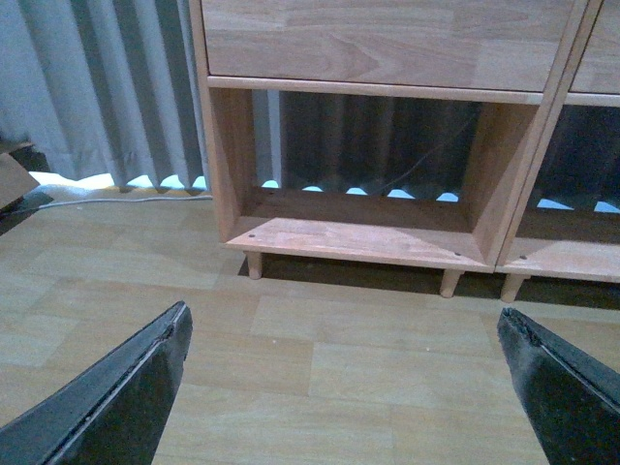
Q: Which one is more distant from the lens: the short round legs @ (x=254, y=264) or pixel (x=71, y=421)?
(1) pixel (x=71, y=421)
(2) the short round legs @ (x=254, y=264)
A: (2)
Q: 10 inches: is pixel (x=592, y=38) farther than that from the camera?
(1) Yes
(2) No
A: (1)
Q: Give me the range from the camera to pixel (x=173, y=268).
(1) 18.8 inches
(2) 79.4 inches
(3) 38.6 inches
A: (3)
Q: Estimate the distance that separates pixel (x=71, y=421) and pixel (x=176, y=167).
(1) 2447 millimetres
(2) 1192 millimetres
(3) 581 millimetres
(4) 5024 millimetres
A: (2)
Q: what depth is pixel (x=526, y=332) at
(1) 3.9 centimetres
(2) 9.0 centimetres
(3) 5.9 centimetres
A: (2)
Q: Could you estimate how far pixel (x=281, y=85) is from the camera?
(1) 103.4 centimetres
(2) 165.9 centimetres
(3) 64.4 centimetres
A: (3)
